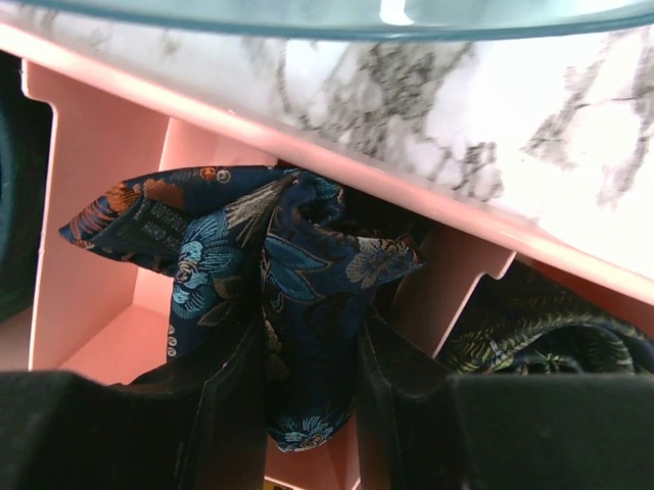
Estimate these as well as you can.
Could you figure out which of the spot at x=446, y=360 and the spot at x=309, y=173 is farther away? The spot at x=446, y=360
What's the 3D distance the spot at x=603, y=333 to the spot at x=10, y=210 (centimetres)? 16.3 cm
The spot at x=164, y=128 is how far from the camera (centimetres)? 16.1 cm
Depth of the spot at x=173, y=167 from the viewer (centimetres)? 17.2 cm
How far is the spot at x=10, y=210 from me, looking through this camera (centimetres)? 10.8 cm
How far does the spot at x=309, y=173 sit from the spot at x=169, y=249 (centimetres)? 4.2 cm
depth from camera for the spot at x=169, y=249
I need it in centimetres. 10.4 cm
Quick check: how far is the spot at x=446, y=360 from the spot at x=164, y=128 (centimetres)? 13.7 cm
